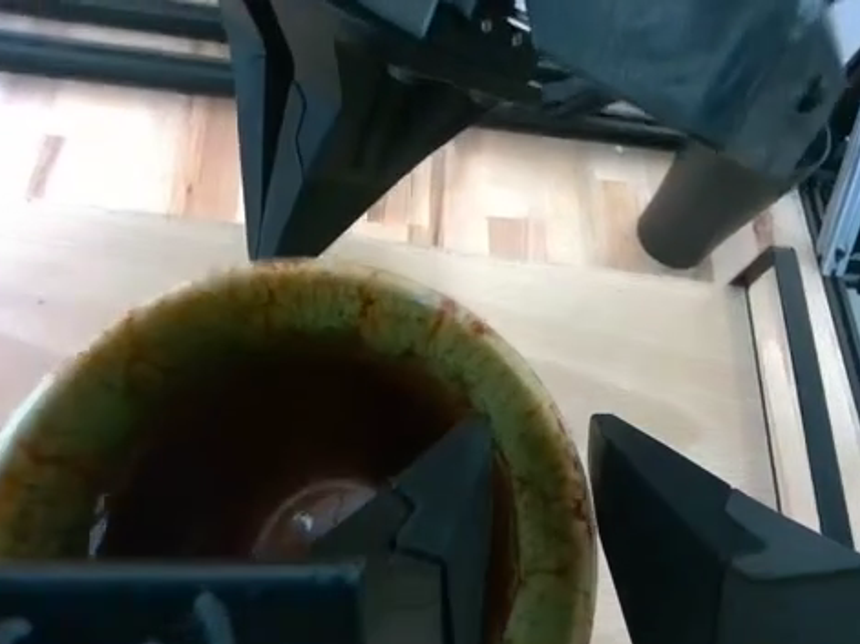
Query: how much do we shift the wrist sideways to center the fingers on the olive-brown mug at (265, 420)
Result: 6cm left.
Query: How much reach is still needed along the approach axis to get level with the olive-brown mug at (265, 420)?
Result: Roughly 1cm.
